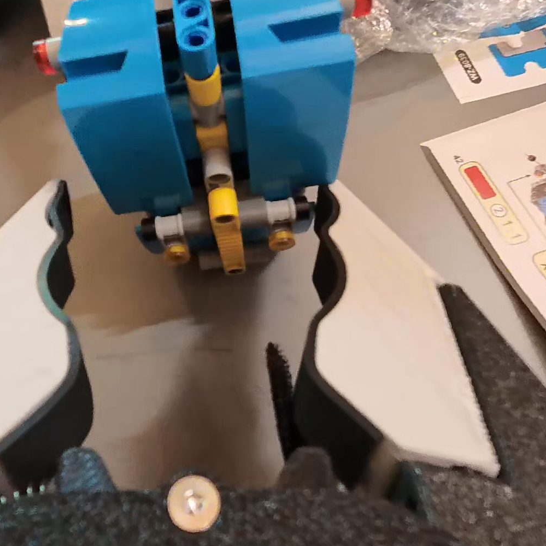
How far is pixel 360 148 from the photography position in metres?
0.213

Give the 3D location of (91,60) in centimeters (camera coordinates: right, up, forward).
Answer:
(-4.0, 4.7, 8.8)

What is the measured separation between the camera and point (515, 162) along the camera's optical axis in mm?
208

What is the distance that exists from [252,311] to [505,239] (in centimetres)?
10.7

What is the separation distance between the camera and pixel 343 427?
73 millimetres

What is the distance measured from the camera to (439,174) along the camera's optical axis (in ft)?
0.689

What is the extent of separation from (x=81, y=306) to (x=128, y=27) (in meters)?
0.131

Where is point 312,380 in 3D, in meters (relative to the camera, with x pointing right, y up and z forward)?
(0.005, -0.017, 0.075)

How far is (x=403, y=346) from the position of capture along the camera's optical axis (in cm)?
8.3

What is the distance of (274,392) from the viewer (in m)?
0.181

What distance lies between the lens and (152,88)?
0.087 m

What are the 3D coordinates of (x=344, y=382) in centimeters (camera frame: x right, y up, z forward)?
(1.0, -1.7, 7.5)

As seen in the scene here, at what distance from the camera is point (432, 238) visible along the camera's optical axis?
202mm

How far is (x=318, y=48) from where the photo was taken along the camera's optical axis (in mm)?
91
